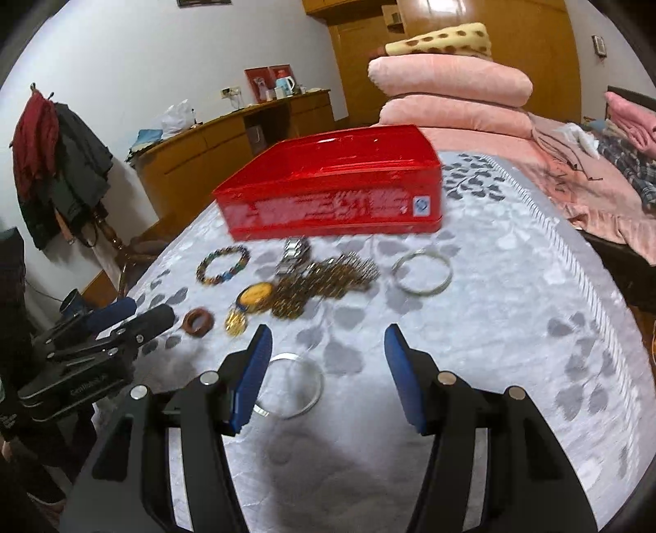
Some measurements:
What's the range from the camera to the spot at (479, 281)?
It's roughly 0.173 meters from the lens.
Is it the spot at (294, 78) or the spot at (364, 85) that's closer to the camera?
The spot at (294, 78) is nearer the lens.
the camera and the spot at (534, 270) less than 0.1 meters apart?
No
